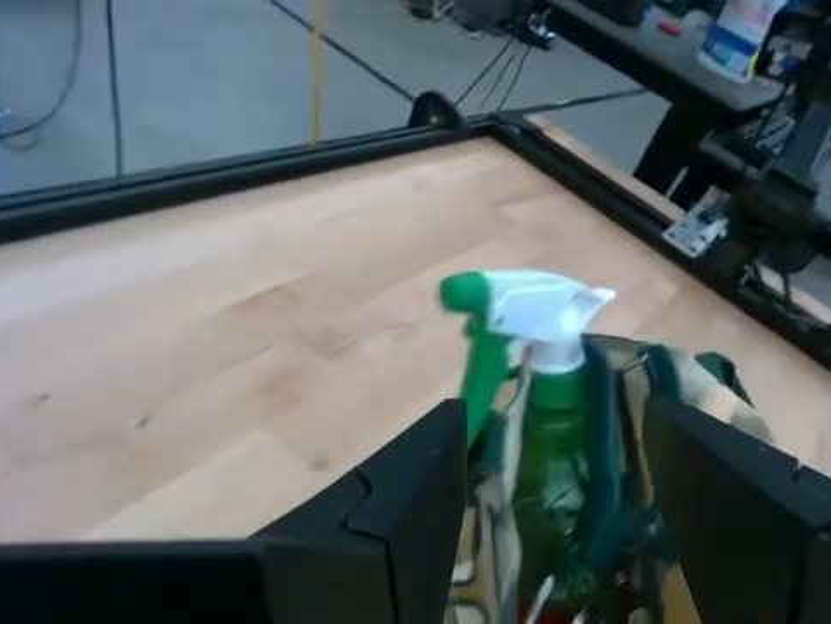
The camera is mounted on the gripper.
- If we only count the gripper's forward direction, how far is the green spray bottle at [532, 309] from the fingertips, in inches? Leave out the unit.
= 4.3
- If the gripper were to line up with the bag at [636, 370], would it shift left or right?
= right
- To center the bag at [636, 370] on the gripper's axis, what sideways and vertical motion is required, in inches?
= right: 1.9, down: 1.8
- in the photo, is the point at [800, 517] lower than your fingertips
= yes
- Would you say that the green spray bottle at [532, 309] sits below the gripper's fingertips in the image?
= no
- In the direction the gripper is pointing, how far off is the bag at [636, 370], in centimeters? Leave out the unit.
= 12.0
